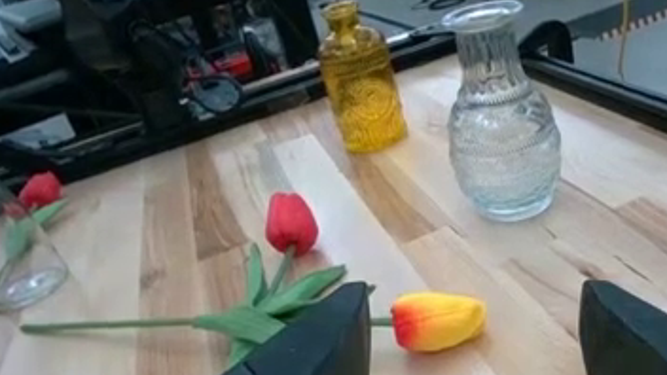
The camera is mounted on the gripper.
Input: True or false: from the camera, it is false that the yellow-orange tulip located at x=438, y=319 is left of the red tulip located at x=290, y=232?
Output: true
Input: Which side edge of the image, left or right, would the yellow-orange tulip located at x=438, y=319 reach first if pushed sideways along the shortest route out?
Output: right
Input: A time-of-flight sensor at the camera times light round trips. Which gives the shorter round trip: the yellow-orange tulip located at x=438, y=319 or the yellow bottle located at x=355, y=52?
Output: the yellow-orange tulip
